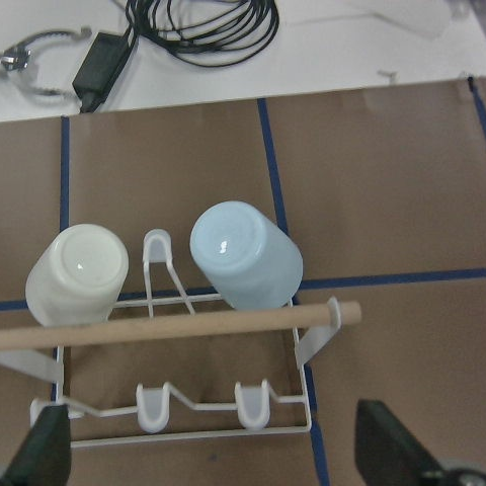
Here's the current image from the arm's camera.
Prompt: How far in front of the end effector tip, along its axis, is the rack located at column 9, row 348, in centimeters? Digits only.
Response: 13.6

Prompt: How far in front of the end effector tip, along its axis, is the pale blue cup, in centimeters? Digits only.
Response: 18.6

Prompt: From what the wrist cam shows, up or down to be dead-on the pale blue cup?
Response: up

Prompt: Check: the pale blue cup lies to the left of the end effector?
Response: Nope.

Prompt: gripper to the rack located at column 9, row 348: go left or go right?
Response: left

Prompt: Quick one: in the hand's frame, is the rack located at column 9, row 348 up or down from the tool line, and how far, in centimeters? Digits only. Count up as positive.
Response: -2.4

